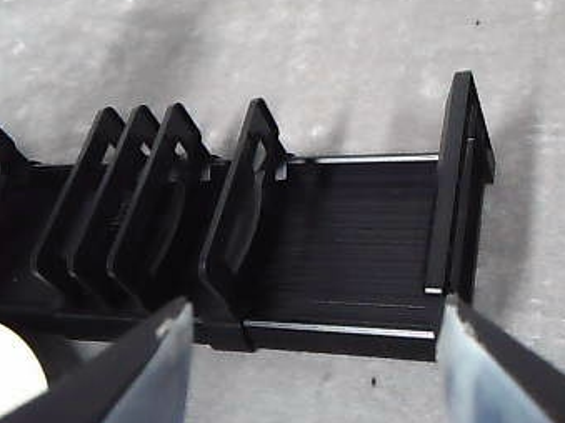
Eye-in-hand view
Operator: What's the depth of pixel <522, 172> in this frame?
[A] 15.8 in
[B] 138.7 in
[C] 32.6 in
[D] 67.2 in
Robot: A
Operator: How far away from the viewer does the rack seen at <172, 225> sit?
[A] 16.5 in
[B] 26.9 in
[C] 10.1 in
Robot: A
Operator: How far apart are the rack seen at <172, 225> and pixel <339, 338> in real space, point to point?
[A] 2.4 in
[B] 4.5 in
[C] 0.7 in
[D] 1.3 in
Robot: B
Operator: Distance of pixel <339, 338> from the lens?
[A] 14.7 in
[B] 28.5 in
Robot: A
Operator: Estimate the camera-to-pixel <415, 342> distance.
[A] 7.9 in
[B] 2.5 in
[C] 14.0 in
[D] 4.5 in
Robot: C
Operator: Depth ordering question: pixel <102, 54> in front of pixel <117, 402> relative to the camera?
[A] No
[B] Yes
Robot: A
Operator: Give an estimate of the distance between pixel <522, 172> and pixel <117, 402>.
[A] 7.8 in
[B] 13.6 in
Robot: B
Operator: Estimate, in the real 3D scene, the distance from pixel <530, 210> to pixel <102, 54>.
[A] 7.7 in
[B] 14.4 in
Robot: B
